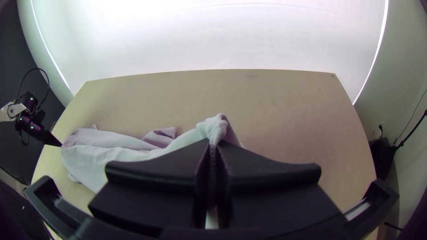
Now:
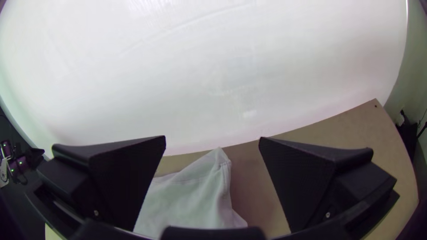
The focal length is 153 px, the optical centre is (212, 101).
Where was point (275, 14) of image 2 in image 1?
[275, 12]
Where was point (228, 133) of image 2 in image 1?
[242, 64]
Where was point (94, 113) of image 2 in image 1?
[166, 35]
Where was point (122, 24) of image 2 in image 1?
out of view
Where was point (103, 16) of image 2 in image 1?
out of view
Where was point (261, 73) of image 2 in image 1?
[264, 35]
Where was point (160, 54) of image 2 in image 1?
[225, 14]
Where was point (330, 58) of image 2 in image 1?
[301, 38]
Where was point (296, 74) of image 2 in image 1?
[281, 41]
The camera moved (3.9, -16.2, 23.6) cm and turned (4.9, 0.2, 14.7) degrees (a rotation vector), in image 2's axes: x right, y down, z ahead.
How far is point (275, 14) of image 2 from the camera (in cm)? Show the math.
Same point in image 1: (275, 12)
Lens distortion: too large to triangulate
Depth by eye ~ 14.9 cm
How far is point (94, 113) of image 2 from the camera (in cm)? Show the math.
Same point in image 1: (166, 35)
Lens distortion: too large to triangulate
Depth by eye ~ 24.7 cm
